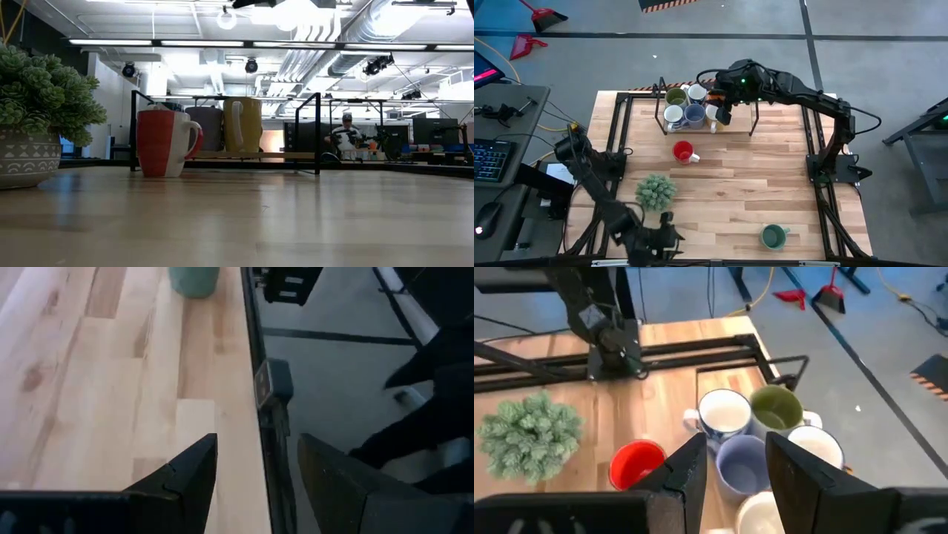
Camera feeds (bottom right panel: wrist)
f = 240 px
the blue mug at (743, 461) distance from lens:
391 mm
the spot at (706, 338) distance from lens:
695 mm
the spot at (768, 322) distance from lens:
2247 mm
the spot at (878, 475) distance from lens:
1429 mm
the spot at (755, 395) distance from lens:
433 mm
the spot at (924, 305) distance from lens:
2596 mm
